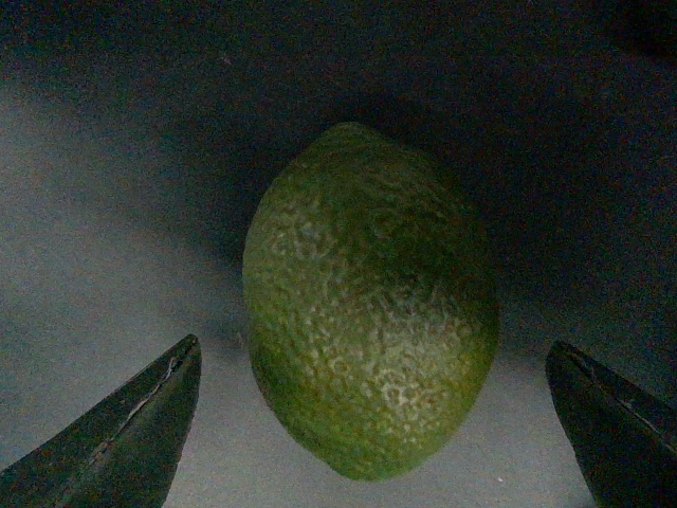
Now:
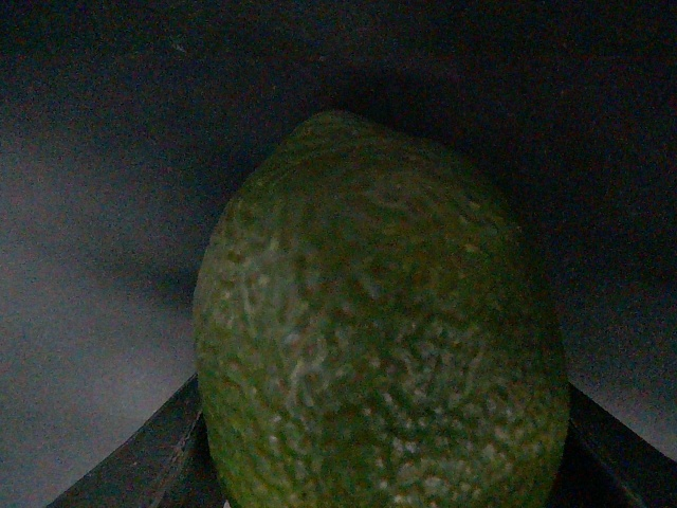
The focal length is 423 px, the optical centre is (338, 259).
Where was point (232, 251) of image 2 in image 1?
[285, 207]
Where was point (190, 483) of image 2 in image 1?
on the gripper
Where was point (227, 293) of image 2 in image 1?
[282, 233]
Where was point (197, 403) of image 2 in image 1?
on the gripper
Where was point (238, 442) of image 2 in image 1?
[279, 333]
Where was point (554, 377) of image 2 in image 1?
on the gripper
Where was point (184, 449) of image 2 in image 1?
on the gripper
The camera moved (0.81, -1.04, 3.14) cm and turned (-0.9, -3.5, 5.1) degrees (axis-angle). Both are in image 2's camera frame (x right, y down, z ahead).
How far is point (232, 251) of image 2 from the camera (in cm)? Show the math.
Match in image 1: (285, 207)
Lens distortion: small
With the camera's turn undone = (285, 207) rotated by (0.9, 3.5, -5.1) degrees = (306, 204)
Parallax in x = 306 − 232 = 74 px
Pixels from centre = 306 − 338 = -32 px
Depth = (focal length × move right − pixels from centre × move ahead) ÷ parallax = (423 × 0.81 − (-32) × 3.14) ÷ 74 = (342.63 − (-100.48)) ÷ 74 = 443.11 ÷ 74 = 6.0 cm
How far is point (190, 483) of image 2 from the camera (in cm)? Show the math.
Match in image 1: it moves with the camera, so can't triangulate
Depth ≈ 6.8 cm
